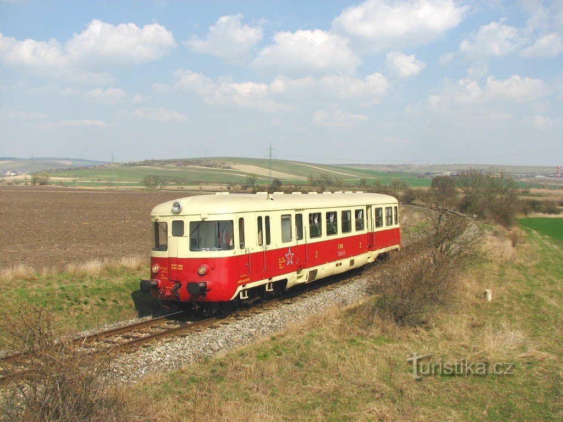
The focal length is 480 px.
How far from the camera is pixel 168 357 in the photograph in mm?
9281

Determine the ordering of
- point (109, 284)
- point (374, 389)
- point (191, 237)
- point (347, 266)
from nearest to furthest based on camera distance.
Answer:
point (374, 389) → point (191, 237) → point (109, 284) → point (347, 266)

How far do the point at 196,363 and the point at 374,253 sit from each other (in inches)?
433

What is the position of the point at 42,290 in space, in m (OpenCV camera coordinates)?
(-6.48, 2.17, 12.90)

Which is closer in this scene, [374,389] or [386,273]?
[374,389]

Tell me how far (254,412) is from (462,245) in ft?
40.9

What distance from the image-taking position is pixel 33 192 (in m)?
71.8

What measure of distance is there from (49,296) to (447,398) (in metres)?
10.1

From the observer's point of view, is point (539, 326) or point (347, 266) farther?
point (347, 266)

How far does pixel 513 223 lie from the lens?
42.2 m

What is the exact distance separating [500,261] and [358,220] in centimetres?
993

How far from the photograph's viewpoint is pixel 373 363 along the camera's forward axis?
29.3 ft

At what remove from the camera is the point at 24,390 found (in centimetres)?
541

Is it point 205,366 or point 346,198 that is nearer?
point 205,366

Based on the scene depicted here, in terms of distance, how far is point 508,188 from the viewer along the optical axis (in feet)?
152

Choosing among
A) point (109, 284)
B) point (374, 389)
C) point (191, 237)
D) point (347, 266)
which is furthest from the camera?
point (347, 266)

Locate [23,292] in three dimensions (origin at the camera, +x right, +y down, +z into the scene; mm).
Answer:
(-6865, 2161, 12680)

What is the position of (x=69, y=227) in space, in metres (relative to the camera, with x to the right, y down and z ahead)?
(-12.48, 0.98, 27.94)

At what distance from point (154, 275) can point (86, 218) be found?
23.7 m

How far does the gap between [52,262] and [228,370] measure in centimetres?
1181

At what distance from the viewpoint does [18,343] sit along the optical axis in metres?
5.72

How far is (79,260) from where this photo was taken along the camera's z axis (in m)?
17.9

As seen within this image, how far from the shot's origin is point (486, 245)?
24797 millimetres
